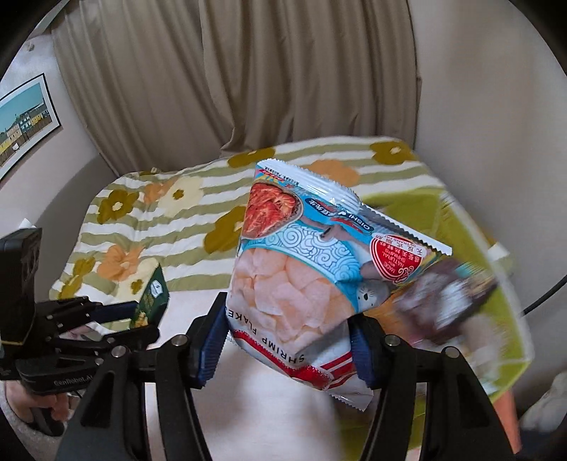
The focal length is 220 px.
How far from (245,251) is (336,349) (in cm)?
5.7

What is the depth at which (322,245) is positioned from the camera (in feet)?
0.251

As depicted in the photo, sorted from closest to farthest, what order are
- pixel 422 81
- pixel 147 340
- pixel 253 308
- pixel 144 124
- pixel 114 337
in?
pixel 253 308
pixel 114 337
pixel 147 340
pixel 422 81
pixel 144 124

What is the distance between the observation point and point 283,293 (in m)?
0.077

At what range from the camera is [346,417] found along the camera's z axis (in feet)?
0.678

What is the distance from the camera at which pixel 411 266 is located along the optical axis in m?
0.071

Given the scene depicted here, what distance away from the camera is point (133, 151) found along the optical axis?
1204 millimetres

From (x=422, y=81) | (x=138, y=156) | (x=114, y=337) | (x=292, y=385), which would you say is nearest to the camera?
(x=114, y=337)

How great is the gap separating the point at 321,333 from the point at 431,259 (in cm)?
5.2

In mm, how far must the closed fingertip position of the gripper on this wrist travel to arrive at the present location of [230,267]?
542

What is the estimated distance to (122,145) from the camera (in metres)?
1.111

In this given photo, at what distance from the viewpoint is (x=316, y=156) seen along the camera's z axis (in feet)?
3.222

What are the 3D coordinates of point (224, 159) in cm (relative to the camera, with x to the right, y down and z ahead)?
(-33.9, -47.2, 113.8)

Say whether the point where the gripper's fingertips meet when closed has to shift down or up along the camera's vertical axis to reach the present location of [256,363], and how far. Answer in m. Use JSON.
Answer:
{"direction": "down", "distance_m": 0.144}

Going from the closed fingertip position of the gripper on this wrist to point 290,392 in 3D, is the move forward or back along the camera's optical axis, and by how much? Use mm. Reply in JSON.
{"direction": "forward", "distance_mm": 120}

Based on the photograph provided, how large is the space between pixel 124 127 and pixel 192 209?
973 millimetres

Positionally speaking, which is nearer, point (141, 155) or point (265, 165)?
point (265, 165)

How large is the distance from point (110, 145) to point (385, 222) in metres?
1.808

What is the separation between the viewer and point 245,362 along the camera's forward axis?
291 millimetres

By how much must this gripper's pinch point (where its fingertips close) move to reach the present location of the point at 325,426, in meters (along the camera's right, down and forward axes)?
(0.053, 0.206, 0.077)

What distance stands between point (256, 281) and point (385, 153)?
107.2 centimetres

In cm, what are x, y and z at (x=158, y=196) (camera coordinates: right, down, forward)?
(-71.5, -26.4, 107.1)

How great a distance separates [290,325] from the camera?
7.5 cm

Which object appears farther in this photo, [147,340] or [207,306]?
[207,306]

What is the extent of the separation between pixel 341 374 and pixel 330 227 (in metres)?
0.067

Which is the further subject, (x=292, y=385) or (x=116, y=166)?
(x=116, y=166)

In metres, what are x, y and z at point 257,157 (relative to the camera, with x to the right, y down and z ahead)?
(-0.141, -0.450, 1.079)
